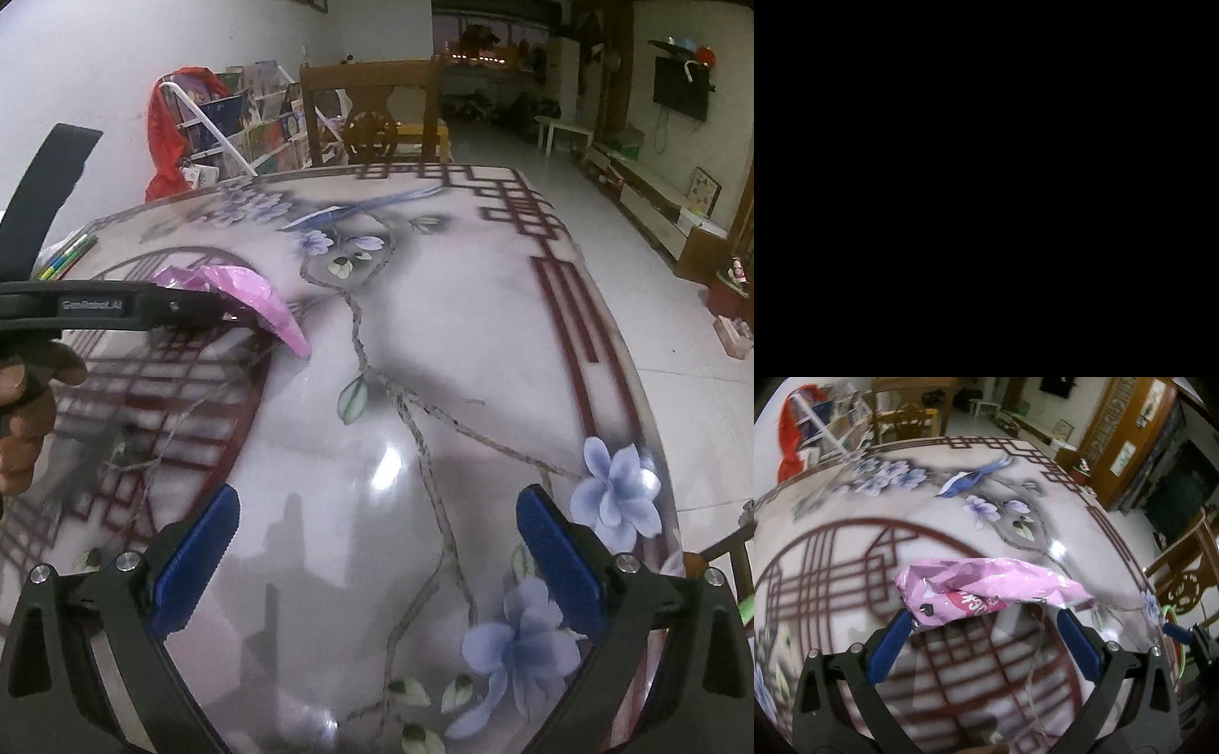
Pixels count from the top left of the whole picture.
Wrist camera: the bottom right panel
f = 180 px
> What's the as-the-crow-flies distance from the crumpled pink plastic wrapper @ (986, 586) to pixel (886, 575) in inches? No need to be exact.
4
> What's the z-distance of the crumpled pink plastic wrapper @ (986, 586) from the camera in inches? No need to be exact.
5
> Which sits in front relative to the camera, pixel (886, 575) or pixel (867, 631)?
pixel (867, 631)
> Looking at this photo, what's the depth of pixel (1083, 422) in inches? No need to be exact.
64
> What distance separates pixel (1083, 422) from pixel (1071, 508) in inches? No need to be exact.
101
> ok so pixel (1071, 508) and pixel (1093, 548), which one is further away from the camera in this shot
pixel (1071, 508)
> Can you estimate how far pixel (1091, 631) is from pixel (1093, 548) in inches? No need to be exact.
7
